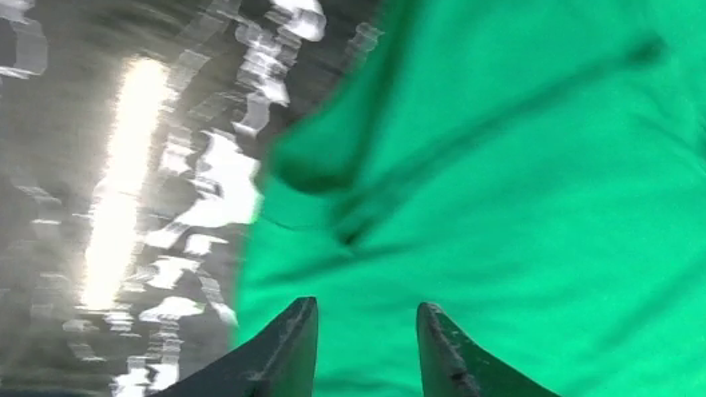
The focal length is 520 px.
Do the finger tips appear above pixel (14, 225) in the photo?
no
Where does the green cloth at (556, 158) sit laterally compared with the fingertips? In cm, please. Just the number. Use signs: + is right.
8.4
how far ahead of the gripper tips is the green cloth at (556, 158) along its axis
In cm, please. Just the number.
10.1
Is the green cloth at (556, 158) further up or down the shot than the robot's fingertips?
up
